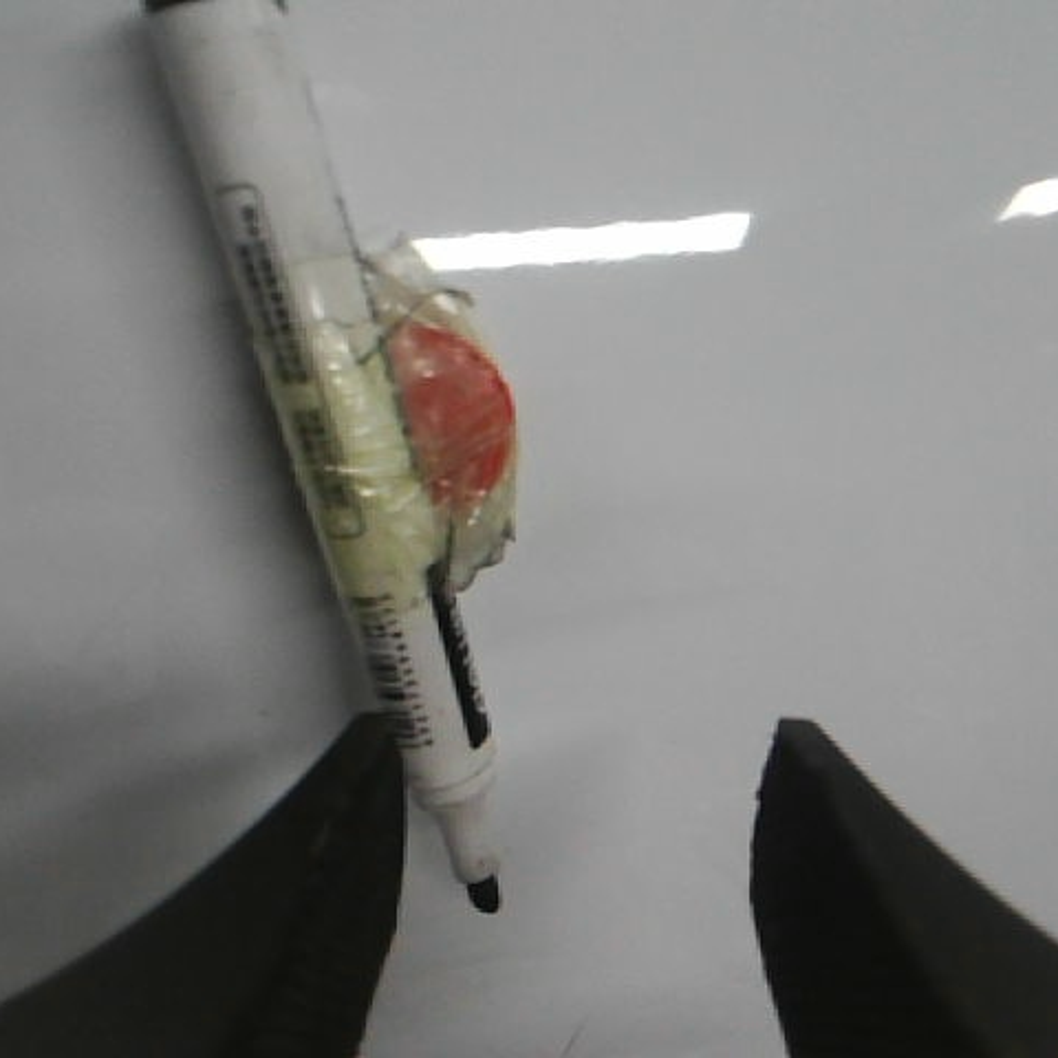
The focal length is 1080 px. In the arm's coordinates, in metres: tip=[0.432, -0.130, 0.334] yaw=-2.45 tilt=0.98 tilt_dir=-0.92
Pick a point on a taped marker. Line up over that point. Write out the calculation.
Taped marker: at (358, 472)
Going straight down, the gripper lands at: (525, 988)
Gap right in the picture ≈ -0.031 m
Gap up in the picture ≈ 0.040 m
Picture right, in the arm's axes = (cos(yaw), sin(yaw)) = (cos(-2.45), sin(-2.45)) = (-0.770, -0.638)
Picture up, in the arm's axes = (-sin(yaw), cos(yaw)) = (0.638, -0.770)
Move = gap right × picture right + gap up × picture up = -0.031 × (-0.770, -0.638) + 0.040 × (0.638, -0.770) = (0.049, -0.011) m
Goal = tip + move = (0.432, -0.130) + (0.049, -0.011) = (0.481, -0.141) m
Distance to move = √(0.049² + (-0.011)²) = 0.050 m
Lined up already (within 0.02 m)? 0.050 ≥ 0.02, so no
